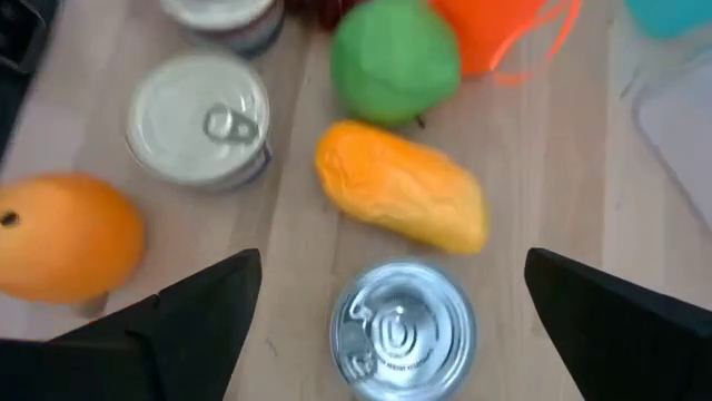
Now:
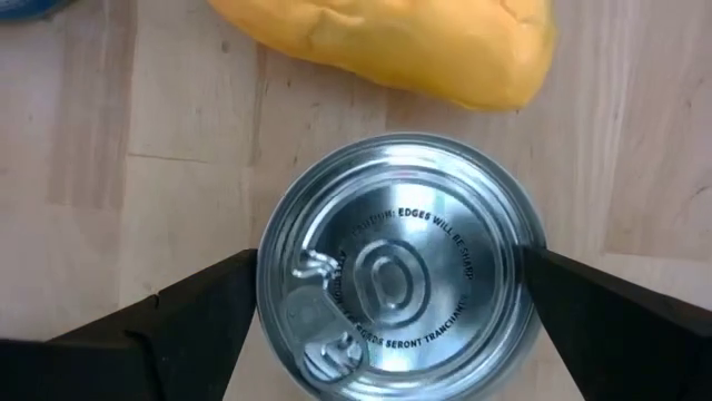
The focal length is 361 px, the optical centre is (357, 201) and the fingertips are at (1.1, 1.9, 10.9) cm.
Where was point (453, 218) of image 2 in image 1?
[429, 303]
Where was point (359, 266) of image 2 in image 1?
[381, 321]
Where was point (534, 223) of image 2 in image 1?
[472, 311]
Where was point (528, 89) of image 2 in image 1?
[478, 246]
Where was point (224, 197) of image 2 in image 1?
[315, 288]
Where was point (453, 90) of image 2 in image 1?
[440, 244]
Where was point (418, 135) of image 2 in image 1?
[415, 261]
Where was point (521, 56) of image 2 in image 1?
[471, 232]
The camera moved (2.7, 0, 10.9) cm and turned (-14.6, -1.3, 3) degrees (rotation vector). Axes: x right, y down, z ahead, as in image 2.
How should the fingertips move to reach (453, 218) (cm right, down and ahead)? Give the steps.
Same point in image 1: (429, 303)
Lens distortion: small, but the parallax is too slight for a reliable depth
Depth: about 10.2 cm
Right of the camera = (x - centre x) * depth / focal length = (453 - 357) * 10.2 / 361 = 2.7 cm
Down from the camera = (y - centre y) * depth / focal length = (218 - 201) * 10.2 / 361 = 0.5 cm
From the fingertips = (right, down, depth) - fingertips = (2.7, 0.5, 10.2) - (1.1, 1.9, 10.9) = (1.6, -1.4, -0.7) cm
If I closed now, would that point be between the fingertips? maybe
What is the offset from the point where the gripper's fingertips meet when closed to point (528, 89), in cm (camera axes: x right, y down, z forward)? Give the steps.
Same point in image 1: (478, 246)
Lens distortion: small
Without the rotation = (478, 246) rotated by (14.6, 1.3, -3) degrees = (487, 147)
Disparity in y = 147 - 89 = 58 px
Pixels from centre = 147 - 201 = -54 px
Depth = (focal length * move down - pixels from centre * move ahead) / disparity = (361 * 0 - (-54) * 10.9) / 58 = (0 - (-588.6)) / 58 = 588.6 / 58 = 10.1 cm
Right of the camera = (x - centre x) * depth / focal length = (528 - 357) * 10.1 / 361 = 4.8 cm
Down from the camera = (y - centre y) * depth / focal length = (89 - 201) * 10.1 / 361 = -3.1 cm
From the fingertips = (right, down, depth) - fingertips = (4.8, -3.1, 10.1) - (1.1, 1.9, 10.9) = (3.7, -5.0, -0.8) cm
If I closed now, would that point be between the fingertips? no
